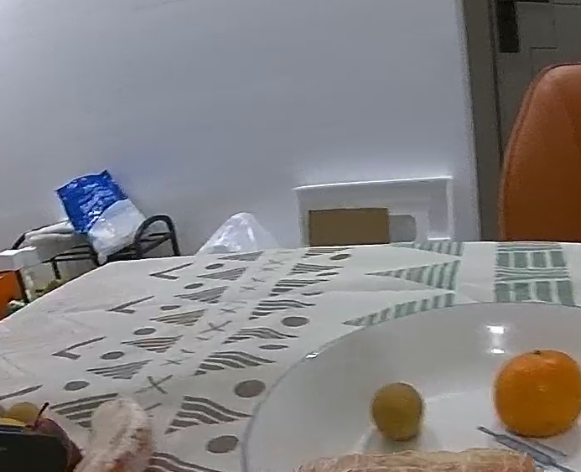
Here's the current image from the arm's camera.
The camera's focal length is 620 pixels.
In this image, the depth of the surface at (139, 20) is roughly 6.4 ft.
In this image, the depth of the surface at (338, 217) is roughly 6.0 ft.
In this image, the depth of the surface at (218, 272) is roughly 1.9 ft.
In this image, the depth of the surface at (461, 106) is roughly 5.5 ft.
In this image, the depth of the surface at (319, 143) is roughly 6.1 ft.
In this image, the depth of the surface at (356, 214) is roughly 6.0 ft.
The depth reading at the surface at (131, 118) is 6.8 ft.
